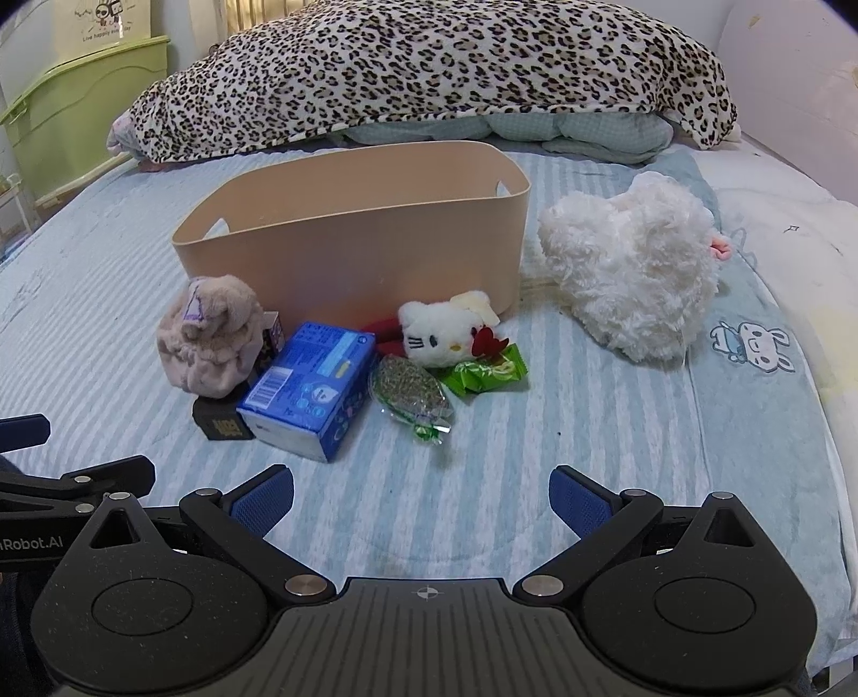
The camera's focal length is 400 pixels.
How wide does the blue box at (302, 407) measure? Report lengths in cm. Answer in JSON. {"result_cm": 7.0}
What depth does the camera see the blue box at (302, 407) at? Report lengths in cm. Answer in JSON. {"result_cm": 24.4}
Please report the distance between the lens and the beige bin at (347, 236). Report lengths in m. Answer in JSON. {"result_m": 0.259}
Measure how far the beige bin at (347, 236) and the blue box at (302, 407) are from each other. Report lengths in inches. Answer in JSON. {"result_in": 4.7}
